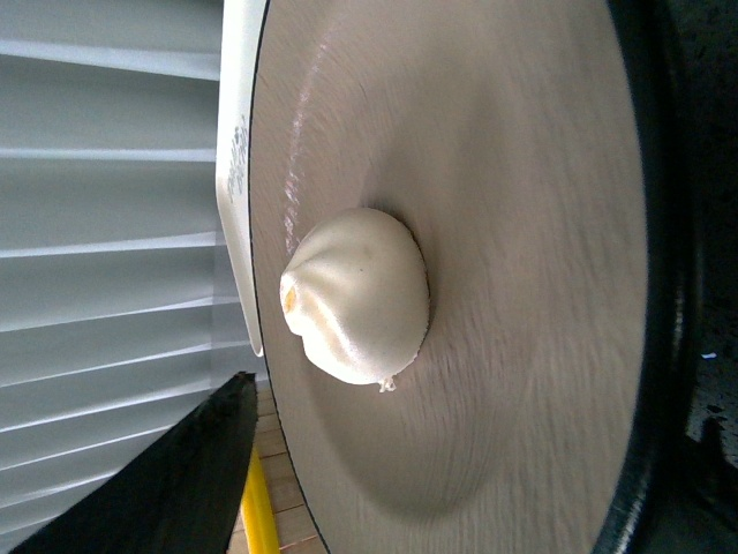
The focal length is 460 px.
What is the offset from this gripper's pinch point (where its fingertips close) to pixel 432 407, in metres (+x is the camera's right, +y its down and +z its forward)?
(0.012, 0.017, 0.045)

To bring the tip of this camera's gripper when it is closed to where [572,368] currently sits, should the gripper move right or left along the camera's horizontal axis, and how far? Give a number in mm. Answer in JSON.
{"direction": "right", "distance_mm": 23}

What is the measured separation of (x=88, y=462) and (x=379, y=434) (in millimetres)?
1141

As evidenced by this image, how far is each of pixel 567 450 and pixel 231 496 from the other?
0.199ft

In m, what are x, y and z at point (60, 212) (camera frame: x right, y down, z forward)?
(-0.419, -0.094, 0.617)

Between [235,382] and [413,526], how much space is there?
0.248ft

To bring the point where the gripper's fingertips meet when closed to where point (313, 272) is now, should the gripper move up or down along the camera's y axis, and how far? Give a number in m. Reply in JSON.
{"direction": "up", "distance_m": 0.025}

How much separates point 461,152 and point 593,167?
0.064 metres

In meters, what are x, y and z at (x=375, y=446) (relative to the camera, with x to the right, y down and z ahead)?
(0.002, 0.061, 0.171)

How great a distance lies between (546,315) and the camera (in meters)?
0.084

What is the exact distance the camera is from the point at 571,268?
0.232ft

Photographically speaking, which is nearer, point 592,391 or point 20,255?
point 592,391

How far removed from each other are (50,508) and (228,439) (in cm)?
137.2

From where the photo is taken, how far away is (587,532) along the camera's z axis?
6.5cm

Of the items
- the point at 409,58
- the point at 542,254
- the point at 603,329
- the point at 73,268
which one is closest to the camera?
the point at 603,329

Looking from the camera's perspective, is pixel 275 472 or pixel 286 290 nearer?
pixel 286 290

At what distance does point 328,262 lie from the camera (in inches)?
5.31

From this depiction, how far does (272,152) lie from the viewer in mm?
218

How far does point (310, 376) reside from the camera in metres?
0.212

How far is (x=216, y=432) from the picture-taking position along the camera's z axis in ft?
0.253

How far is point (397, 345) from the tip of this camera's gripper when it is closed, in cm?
3.6

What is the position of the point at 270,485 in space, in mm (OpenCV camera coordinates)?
(-57, 116, 262)

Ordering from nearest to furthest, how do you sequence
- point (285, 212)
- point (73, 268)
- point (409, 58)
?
point (409, 58) → point (285, 212) → point (73, 268)

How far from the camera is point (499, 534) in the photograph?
0.091m

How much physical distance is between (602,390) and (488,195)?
6.0 cm

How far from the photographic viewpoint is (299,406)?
0.694 feet

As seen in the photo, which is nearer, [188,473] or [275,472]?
[188,473]
